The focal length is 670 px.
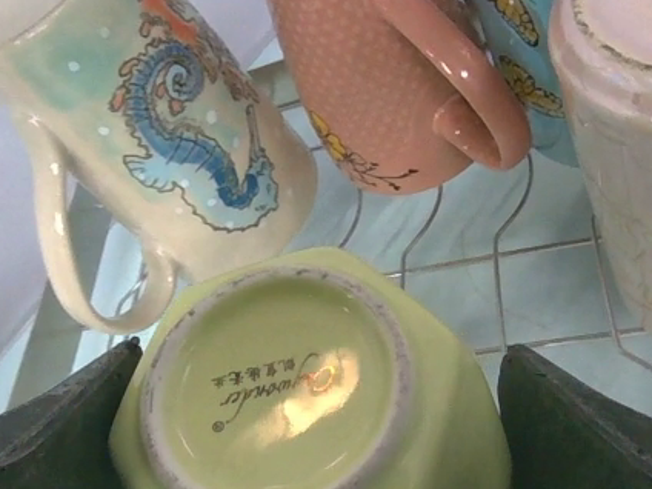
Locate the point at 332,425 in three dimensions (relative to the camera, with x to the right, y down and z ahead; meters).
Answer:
(0.001, 0.028, 0.102)

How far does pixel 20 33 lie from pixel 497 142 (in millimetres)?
161

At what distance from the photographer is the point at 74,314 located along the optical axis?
0.267 meters

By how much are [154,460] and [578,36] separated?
0.402ft

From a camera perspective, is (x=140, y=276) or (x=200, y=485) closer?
(x=200, y=485)

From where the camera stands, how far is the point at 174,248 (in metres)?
0.292

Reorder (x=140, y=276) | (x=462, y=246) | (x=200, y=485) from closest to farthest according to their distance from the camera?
(x=200, y=485), (x=462, y=246), (x=140, y=276)

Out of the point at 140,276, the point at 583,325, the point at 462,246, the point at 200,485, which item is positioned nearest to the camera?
the point at 200,485

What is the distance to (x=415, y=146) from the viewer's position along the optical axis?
0.887 feet

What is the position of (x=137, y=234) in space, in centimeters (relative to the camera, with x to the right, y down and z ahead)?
(-8.2, -0.4, 29.1)

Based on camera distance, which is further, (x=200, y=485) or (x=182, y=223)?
(x=182, y=223)

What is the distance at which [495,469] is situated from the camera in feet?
0.369

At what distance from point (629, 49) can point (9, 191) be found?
445 mm

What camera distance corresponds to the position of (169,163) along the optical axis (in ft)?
0.844

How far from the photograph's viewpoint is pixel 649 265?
179 mm

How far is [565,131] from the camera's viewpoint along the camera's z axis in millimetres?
247

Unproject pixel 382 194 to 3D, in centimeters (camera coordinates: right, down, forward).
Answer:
(2.5, -2.2, 30.0)

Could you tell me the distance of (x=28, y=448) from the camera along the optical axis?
0.089m

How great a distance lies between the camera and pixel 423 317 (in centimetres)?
11.5

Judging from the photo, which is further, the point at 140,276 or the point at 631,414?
the point at 140,276

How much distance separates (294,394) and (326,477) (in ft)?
0.051

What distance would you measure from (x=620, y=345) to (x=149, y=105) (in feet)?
0.603

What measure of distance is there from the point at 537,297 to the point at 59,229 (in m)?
0.183
